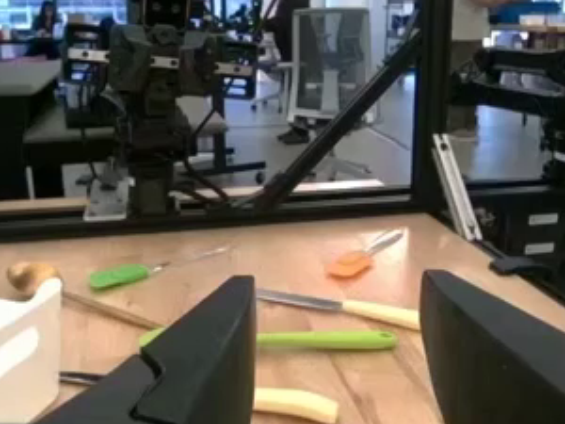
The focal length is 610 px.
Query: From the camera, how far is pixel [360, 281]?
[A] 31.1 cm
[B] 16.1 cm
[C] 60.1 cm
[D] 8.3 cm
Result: [C]
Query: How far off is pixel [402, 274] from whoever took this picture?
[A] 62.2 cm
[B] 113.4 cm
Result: [A]
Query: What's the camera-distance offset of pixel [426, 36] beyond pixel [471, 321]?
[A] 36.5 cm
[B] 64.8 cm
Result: [B]
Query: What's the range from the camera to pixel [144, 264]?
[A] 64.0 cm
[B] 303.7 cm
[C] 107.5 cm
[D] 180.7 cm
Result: [A]
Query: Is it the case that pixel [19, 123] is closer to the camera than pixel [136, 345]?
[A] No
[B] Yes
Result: [A]
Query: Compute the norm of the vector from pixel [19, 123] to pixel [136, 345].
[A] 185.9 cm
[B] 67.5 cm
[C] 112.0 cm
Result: [B]
